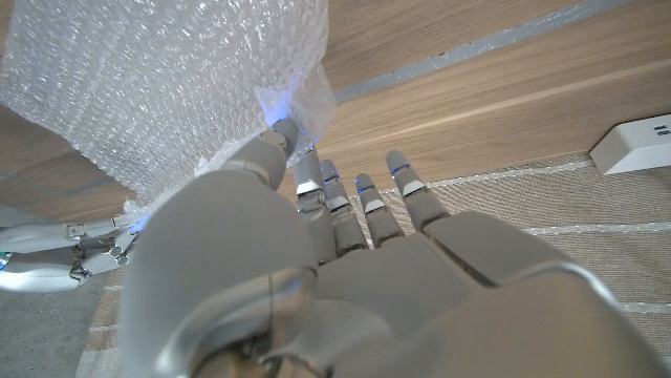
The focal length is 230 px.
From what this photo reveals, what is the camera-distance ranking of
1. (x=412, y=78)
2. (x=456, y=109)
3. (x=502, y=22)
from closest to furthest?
(x=502, y=22)
(x=412, y=78)
(x=456, y=109)

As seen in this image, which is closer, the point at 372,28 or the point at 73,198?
the point at 372,28

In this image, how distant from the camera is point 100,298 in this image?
0.763 metres

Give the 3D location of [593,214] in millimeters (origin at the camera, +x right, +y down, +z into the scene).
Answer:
(439, 30, 388)

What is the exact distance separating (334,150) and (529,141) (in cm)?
32.8

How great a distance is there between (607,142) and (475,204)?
0.201 m

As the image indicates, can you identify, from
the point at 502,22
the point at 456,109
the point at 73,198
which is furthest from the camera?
the point at 73,198

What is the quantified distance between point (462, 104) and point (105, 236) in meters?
0.529

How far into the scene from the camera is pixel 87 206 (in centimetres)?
61.6

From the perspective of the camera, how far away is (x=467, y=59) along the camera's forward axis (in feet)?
0.889

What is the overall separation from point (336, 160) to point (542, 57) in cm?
30.1

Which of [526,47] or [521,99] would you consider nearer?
[526,47]

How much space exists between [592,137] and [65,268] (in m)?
0.795

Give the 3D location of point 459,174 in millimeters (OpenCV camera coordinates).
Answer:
(266, -38, 480)

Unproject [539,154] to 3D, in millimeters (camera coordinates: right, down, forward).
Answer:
(377, -66, 420)

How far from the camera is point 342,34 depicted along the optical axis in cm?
24.9

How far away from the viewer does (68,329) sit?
70.4 centimetres

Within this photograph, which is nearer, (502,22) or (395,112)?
(502,22)

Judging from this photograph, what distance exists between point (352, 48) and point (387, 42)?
0.124ft

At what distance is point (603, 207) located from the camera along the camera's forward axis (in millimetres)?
387

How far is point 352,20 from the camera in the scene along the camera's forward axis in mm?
237

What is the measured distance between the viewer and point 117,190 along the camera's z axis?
0.540 metres

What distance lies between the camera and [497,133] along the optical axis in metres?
0.376
